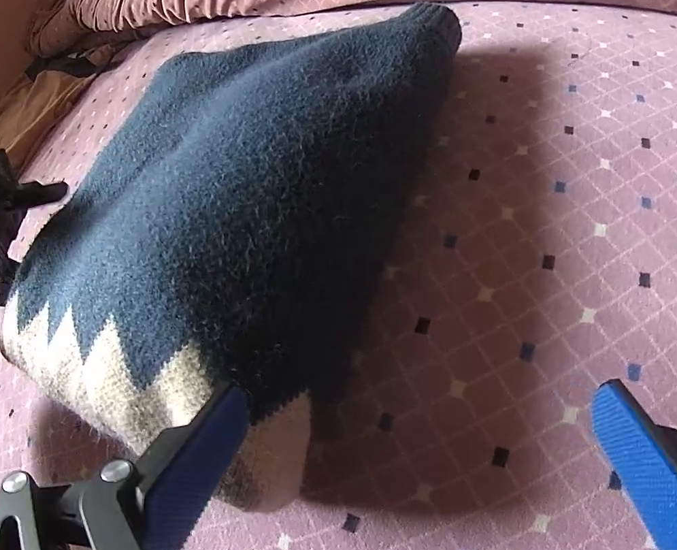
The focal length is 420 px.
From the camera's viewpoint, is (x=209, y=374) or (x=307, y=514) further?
(x=307, y=514)

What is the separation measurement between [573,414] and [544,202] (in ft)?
0.387

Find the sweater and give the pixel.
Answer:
(233, 215)

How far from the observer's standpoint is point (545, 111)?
24.3 centimetres

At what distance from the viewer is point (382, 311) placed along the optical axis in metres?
0.213

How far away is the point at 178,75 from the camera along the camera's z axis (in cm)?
29.4

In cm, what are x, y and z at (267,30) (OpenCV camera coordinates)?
(-10.6, -31.2, 47.6)

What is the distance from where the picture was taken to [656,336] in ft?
0.502

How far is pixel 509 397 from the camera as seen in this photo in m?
0.169

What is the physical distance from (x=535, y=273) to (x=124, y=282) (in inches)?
7.62

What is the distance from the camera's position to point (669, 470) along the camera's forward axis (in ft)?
0.192

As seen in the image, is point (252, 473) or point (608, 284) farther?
point (608, 284)

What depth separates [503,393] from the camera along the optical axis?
0.170m

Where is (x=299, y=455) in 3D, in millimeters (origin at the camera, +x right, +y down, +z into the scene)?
(-18, 73, 161)

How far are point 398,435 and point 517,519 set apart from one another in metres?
0.066

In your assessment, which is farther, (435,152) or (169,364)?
(435,152)

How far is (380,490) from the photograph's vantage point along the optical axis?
0.169 metres

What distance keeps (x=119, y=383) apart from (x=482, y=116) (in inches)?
10.39

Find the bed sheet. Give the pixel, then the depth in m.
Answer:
(655, 256), 0.170 m
